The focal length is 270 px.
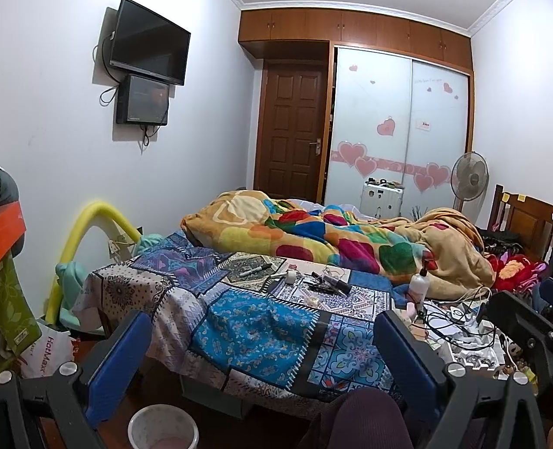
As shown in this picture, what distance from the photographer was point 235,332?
0.560 meters

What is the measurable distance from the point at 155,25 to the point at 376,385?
1933 millimetres

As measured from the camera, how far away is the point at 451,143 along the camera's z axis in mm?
2193

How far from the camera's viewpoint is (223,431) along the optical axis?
0.652m

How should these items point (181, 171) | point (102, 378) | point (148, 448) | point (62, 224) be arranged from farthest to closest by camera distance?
1. point (181, 171)
2. point (62, 224)
3. point (148, 448)
4. point (102, 378)

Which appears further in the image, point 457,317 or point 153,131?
point 153,131

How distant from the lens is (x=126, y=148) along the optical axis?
134.1 cm

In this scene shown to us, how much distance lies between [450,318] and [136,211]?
68.23 inches

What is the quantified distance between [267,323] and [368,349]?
24.3cm

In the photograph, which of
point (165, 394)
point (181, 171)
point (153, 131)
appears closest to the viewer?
point (165, 394)

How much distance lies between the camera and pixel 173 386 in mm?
806

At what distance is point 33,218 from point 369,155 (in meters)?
2.630

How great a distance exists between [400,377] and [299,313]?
543 millimetres

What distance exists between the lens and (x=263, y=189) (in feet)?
11.163

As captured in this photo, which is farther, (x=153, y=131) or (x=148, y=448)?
(x=153, y=131)

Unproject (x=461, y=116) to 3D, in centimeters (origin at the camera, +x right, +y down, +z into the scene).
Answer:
(190.3, -112.5, 208.3)

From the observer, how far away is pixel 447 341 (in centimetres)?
57.6

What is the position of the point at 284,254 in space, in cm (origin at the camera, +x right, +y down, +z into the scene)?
(2.8, 10.8, 95.9)

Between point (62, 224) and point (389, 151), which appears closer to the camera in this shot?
point (62, 224)

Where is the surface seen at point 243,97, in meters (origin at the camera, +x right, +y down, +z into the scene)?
(-0.366, -1.496, 2.860)

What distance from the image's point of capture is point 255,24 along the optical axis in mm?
2290

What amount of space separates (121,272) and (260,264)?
43.5 centimetres

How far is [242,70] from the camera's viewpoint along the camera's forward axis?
105.30 inches
